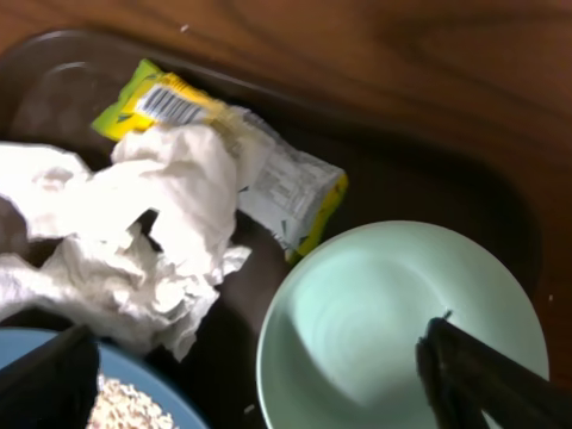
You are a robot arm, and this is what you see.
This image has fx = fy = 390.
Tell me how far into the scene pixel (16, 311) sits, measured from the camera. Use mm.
155

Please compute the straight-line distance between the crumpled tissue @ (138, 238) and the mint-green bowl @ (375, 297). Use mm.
128

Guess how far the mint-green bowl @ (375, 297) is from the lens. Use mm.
211

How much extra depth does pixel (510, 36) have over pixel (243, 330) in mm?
33

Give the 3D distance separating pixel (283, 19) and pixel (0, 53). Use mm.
162

